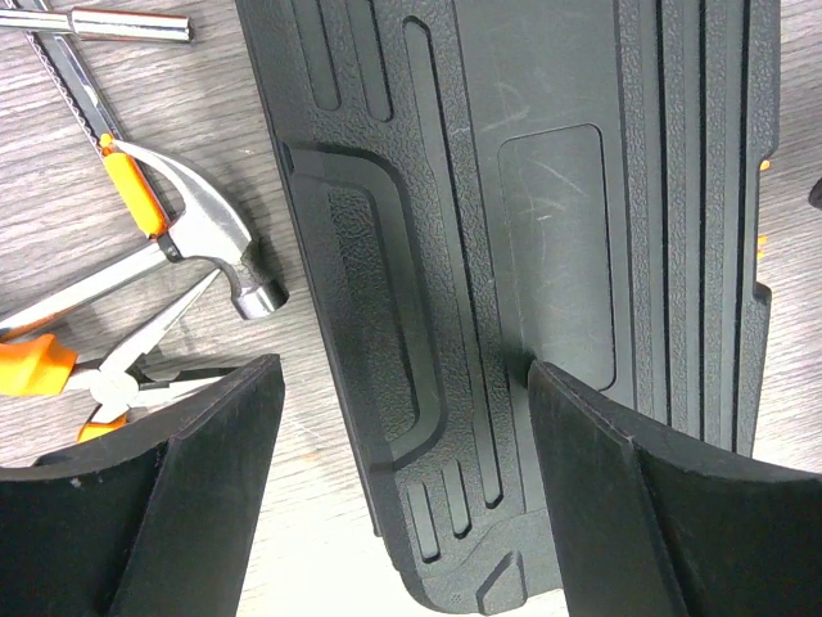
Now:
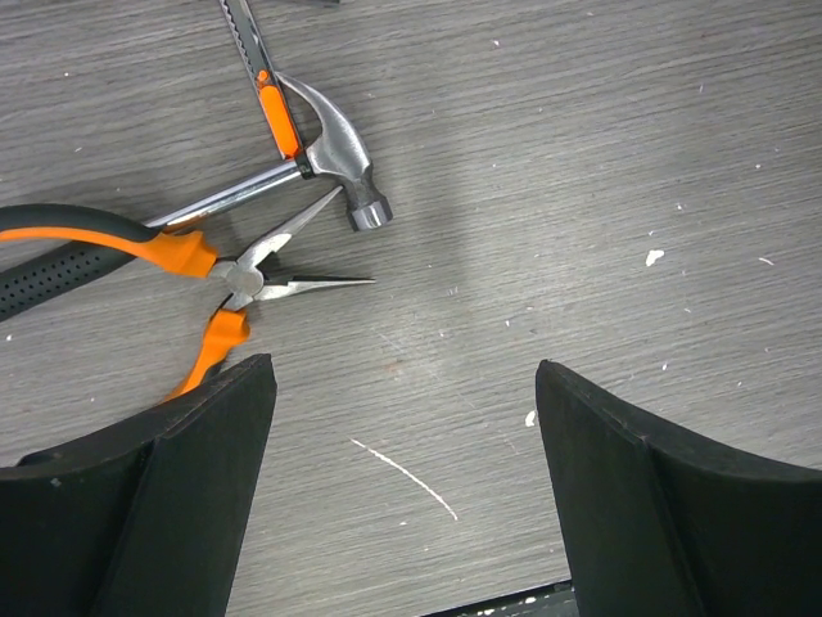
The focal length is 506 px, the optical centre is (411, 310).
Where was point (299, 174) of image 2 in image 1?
[166, 257]
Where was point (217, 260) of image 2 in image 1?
[75, 368]
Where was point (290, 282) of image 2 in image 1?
[173, 382]
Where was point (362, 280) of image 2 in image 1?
hidden
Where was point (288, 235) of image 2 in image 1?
[162, 330]
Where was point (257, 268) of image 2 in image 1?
[127, 372]
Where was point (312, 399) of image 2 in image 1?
hidden
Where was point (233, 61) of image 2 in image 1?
[66, 122]
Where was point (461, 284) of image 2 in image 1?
hidden
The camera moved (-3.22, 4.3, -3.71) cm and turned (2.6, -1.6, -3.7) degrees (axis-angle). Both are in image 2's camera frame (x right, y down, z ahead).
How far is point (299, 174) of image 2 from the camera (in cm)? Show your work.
Match in image 1: (166, 257)
Lens distortion: small
With the camera's turn undone = (166, 257) rotated by (-2.6, 1.6, 3.7) degrees = (187, 266)
Parallax in x = 187 − 299 = -112 px
Pixels from centre = 187 − 411 = -224 px
Depth = (focal length × move right − pixels from centre × move ahead) / parallax = (506 × (-3.22) − (-224) × (-3.71)) / (-112) = (-1629.32 − 831.04) / (-112) = -2460.36 / (-112) = 22.0 cm
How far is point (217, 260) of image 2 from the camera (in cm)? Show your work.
Match in image 1: (75, 368)
Lens distortion: small
With the camera's turn undone = (75, 368) rotated by (-2.6, 1.6, 3.7) degrees = (90, 369)
Parallax in x = 90 − 217 = -127 px
Pixels from centre = 90 − 411 = -321 px
Depth = (focal length × move right − pixels from centre × move ahead) / parallax = (506 × (-3.22) − (-321) × (-3.71)) / (-127) = (-1629.32 − 1190.91) / (-127) = -2820.23 / (-127) = 22.2 cm
